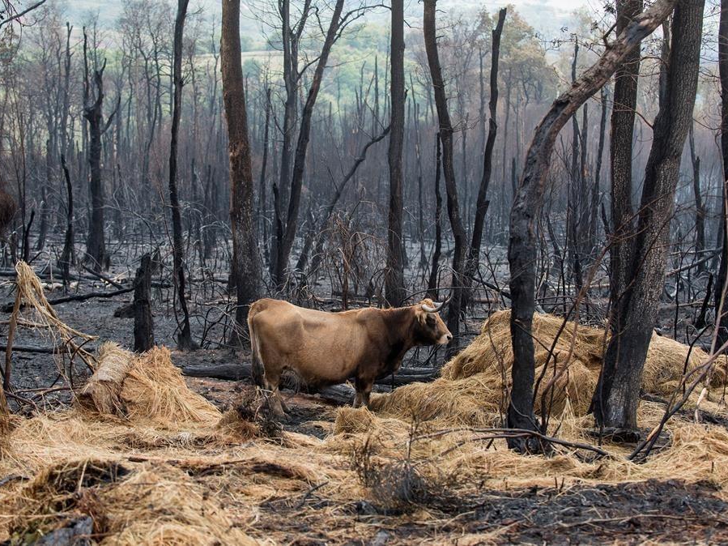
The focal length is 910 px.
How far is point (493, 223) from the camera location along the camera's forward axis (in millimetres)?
43272

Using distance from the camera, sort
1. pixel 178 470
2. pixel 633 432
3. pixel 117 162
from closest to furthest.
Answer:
pixel 178 470 < pixel 633 432 < pixel 117 162

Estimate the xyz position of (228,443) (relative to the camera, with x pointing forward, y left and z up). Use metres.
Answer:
(7.34, 1.10, -1.39)

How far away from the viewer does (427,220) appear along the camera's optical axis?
1361 inches

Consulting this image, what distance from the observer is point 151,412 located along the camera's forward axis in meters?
8.59

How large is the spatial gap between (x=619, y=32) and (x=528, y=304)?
3298 millimetres

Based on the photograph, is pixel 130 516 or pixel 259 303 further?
pixel 259 303

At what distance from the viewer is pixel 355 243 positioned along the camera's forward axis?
13921 mm

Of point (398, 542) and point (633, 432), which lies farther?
point (633, 432)

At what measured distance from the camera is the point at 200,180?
34.7 meters

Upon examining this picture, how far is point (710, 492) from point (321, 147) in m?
46.0

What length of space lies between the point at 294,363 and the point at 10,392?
3307 millimetres

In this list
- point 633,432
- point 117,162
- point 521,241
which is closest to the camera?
point 521,241

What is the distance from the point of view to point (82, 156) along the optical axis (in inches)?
1820

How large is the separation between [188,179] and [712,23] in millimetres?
29952

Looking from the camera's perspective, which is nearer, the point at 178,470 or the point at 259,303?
the point at 178,470

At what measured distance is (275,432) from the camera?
768 centimetres

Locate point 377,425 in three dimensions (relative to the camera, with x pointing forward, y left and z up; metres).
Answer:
(8.50, -0.13, -1.43)

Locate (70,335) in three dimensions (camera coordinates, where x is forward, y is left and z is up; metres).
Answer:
(9.06, 2.95, -0.63)

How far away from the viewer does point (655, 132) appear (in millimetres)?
8058

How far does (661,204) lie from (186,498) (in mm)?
5013

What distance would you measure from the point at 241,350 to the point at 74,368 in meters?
3.07

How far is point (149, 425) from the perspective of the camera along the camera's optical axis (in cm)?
826
